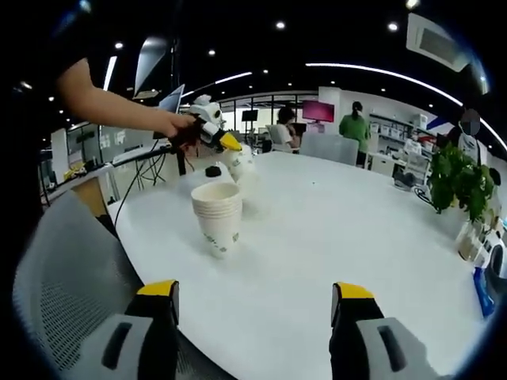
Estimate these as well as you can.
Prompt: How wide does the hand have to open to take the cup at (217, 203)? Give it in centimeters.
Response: 6

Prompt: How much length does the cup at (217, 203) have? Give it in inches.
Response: 5

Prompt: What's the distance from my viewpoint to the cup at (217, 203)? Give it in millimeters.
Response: 207

